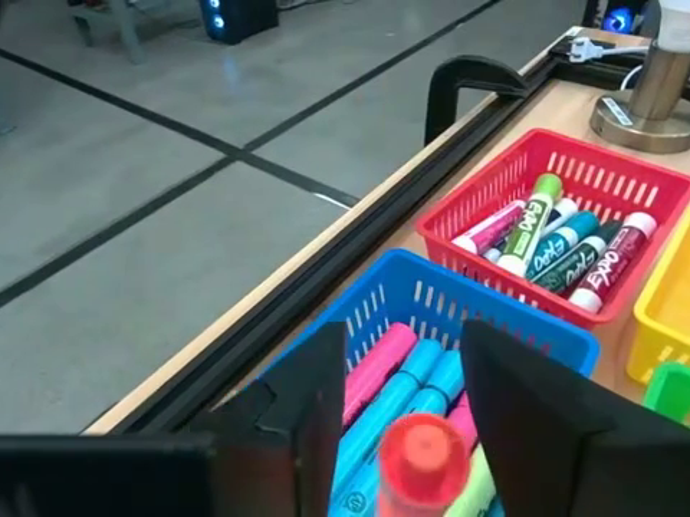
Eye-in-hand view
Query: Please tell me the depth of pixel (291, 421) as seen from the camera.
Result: Pixel (291, 421) has a depth from the camera of 0.06 meters.
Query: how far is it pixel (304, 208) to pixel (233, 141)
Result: The distance separating pixel (304, 208) and pixel (233, 141) is roughly 0.67 meters.
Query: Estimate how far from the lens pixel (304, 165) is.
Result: The picture puts pixel (304, 165) at a depth of 2.05 meters.
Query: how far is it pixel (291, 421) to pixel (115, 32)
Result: The direct distance between pixel (291, 421) and pixel (115, 32) works out to 4.19 meters.
